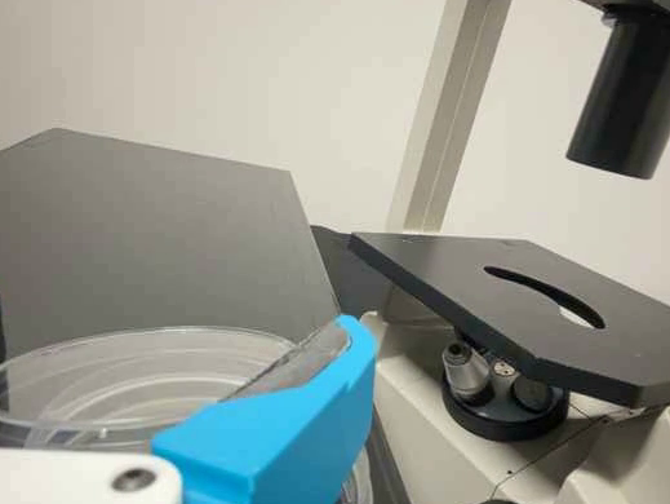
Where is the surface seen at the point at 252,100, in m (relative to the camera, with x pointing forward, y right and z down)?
(0.958, -0.138, -0.254)

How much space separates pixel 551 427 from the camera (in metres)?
0.33

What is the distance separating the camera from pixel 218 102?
3.140 ft

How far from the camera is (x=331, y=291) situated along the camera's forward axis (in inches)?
13.00

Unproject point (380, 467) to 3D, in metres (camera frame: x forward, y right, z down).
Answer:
(0.187, 0.015, 0.073)

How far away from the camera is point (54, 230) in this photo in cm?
32.9

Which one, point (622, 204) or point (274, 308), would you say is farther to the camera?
point (622, 204)

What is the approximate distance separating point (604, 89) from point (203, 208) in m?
0.28

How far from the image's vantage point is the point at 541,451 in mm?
316

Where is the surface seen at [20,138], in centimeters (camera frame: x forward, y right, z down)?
(95.8, -52.2, -18.7)

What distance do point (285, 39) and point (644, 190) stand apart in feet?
2.01

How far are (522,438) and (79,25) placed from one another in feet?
2.96

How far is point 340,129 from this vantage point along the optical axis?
982 millimetres

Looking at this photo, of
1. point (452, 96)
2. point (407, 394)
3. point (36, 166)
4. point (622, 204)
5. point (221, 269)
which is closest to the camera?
point (221, 269)

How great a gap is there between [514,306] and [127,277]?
0.20 metres

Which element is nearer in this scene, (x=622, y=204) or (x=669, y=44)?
(x=669, y=44)

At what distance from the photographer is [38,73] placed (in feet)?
3.04

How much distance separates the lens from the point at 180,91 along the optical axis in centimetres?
94.7

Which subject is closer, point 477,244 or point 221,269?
point 221,269

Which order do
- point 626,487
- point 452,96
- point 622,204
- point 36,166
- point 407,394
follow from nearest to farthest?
point 626,487 < point 407,394 < point 452,96 < point 36,166 < point 622,204

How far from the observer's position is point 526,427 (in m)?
0.32

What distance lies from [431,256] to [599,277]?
13.4 centimetres

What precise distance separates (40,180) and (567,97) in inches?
28.78
